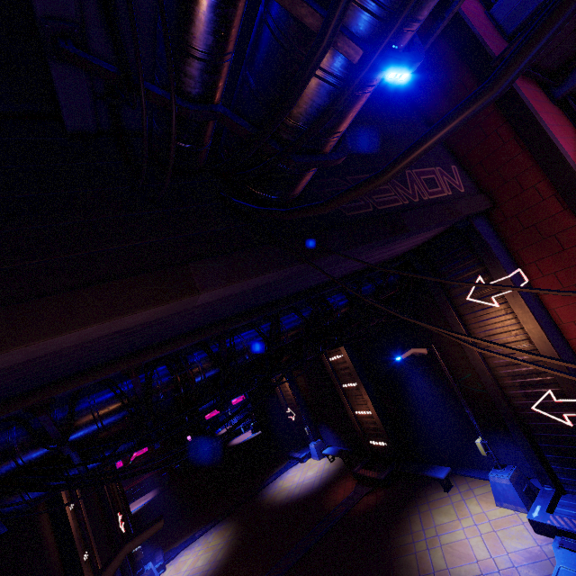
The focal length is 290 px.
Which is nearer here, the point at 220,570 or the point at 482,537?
the point at 482,537

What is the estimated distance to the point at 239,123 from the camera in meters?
3.89

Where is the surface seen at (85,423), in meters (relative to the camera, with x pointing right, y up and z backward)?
(-4.25, -2.85, -6.05)

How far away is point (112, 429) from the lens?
698cm

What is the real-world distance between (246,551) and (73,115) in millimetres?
18404

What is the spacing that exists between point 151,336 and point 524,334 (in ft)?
34.2

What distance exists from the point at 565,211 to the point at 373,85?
308 inches

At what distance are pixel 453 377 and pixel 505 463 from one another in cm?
351

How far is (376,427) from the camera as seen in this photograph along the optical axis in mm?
15742

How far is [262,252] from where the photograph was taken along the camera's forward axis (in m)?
4.64

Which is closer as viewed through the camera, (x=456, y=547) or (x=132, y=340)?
(x=132, y=340)

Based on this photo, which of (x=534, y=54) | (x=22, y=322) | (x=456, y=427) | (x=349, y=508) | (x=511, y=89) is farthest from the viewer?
(x=349, y=508)

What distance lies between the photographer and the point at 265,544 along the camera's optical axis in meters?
14.0

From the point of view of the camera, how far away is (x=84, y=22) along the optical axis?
328 cm

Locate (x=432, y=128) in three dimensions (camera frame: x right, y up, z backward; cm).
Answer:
(98, 108, -195)

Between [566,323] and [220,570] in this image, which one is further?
[220,570]

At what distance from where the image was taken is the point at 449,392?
480 inches

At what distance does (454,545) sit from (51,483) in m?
11.8

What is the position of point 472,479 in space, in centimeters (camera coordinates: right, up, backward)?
(758, -788, -1187)

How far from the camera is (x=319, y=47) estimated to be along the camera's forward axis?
8.66 feet

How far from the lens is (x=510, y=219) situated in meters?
8.93

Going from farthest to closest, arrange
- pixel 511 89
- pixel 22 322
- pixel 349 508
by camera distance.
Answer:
pixel 349 508
pixel 511 89
pixel 22 322

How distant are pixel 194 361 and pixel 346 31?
7.02 metres
